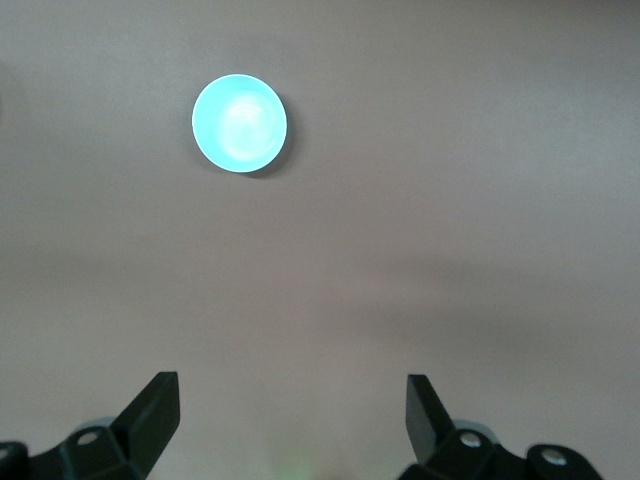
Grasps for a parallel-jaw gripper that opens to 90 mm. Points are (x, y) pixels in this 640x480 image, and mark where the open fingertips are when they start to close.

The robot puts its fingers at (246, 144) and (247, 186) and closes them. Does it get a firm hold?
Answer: Yes

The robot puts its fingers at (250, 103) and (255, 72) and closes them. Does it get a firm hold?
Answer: Yes

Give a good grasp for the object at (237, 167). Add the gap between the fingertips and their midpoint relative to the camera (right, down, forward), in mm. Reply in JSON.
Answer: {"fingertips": [[252, 103], [262, 75]], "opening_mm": 39, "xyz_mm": [-86, -200, 508]}

